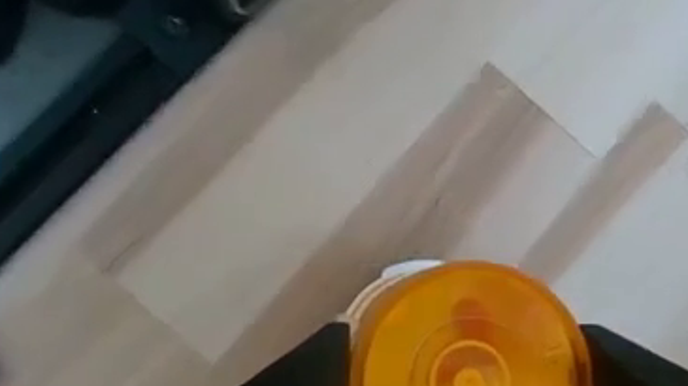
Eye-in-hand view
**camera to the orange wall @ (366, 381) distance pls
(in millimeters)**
87 mm, roughly.

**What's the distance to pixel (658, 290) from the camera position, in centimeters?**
It's 16.4 cm away.

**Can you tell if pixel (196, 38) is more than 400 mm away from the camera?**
No.

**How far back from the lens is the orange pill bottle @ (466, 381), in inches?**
Looks like 3.4 in.

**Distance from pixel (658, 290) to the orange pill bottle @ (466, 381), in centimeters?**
Approximately 10.5 cm.

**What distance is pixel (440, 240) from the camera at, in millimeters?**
Looks like 164 mm.

